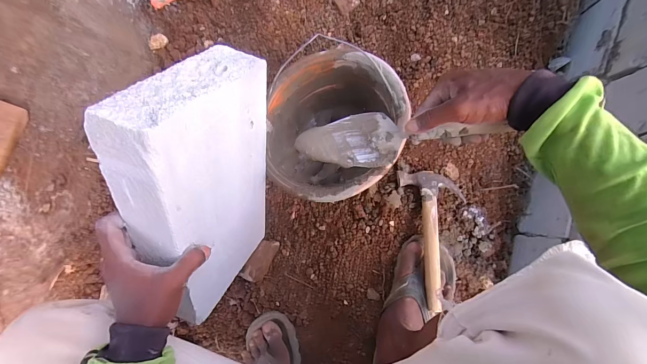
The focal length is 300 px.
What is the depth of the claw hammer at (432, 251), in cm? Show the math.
Edges: (405, 171), (439, 312)
Actual size across the view ~ 26.8 cm
Apparent size = sqrt((439 - 405)**2 + (312 - 171)**2) = 145 px
Distance = focal length * actual size / apparent size = 300 * 26.8 / 145 = 55.4 cm
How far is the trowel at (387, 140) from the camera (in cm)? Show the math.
Edges: (305, 130), (512, 129)
Actual size across the view ~ 27.6 cm
Apparent size = sqrt((512 - 305)**2 + (130 - 129)**2) = 207 px
Distance = focal length * actual size / apparent size = 300 * 27.6 / 207 = 40.0 cm
